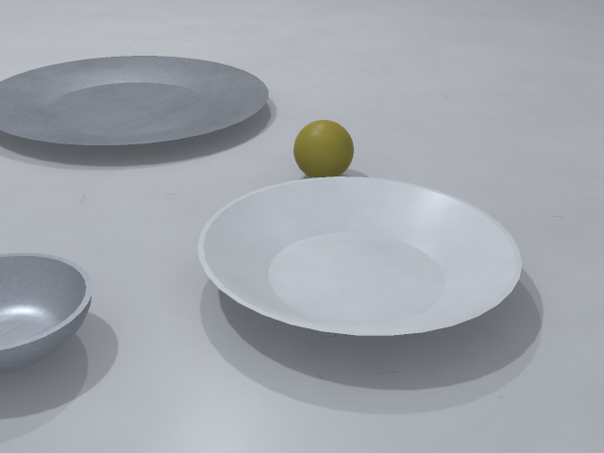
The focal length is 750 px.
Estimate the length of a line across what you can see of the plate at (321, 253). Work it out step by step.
True span ~ 16.9 cm
Endpoints: (198, 249), (521, 262)
Apparent span = sqrt((521 - 198)**2 + (262 - 249)**2) = 323 px
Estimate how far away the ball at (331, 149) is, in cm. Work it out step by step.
True span ~ 4.1 cm
Endpoints: (293, 149), (353, 149)
Apparent span = 353 - 293 = 60 px
Depth = focal length * true span / apparent span = 750 * 4.1 / 60 = 51.2 cm
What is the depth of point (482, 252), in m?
0.420
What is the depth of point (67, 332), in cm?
33.5
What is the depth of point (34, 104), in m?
0.654
